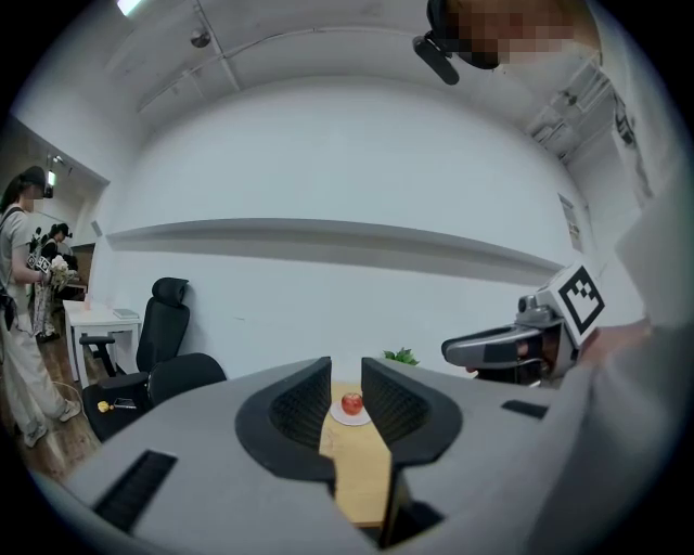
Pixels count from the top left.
Query: Could you check if the apple seen at x=352, y=404 is closer to the camera than 1000 mm?
[1] Yes [2] No
Result: [1]
Query: Is the spot at x=288, y=281 less than 600 mm away from where the picture was taken?
[1] Yes [2] No
Result: [2]
Query: Find the distance between the spot at x=338, y=151 and the camera.
[1] 139 mm [2] 425 mm [3] 243 mm [4] 744 mm
Result: [4]
